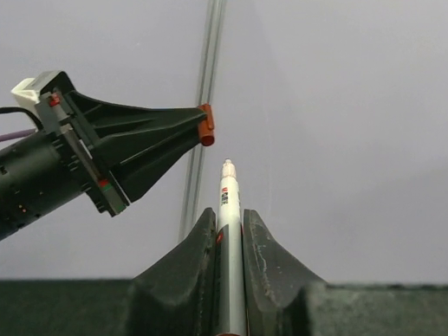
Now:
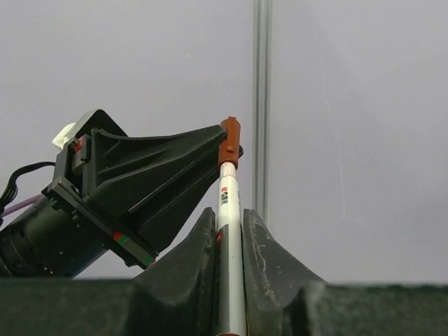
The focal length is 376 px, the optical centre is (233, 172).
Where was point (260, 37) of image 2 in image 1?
[210, 39]
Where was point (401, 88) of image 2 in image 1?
[330, 106]
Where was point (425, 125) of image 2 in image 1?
[347, 140]
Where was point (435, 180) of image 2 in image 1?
[350, 190]
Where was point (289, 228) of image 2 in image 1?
hidden
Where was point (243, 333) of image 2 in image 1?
moved
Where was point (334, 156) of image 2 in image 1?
[265, 159]
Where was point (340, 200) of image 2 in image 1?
[266, 201]
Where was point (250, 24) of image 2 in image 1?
[202, 25]
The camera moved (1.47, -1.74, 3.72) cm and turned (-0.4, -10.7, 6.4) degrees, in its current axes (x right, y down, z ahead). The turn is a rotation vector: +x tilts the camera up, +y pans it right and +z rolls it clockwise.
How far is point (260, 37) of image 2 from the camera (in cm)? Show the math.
Match in image 1: (210, 39)
Lens distortion: small
Without the rotation = (210, 39) rotated by (0.4, 10.7, -6.4) degrees = (265, 35)
Parallax in x = 265 − 260 = 5 px, too small to triangulate
Depth by eye ≈ 87.6 cm
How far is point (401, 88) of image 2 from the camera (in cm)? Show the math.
Match in image 1: (330, 106)
Lens distortion: small
Without the rotation = (330, 106) rotated by (0.4, 10.7, -6.4) degrees = (401, 83)
Parallax in y = 83 − 88 = -5 px, too small to triangulate
Depth by eye ≈ 69.5 cm
